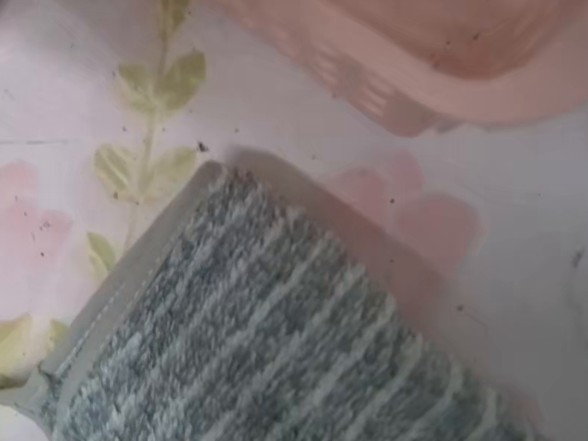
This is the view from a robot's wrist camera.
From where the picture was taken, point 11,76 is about 18.9 cm away.
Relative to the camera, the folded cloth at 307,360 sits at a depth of 14.6 cm.
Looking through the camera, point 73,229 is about 18.6 cm away.
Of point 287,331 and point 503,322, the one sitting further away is point 503,322.
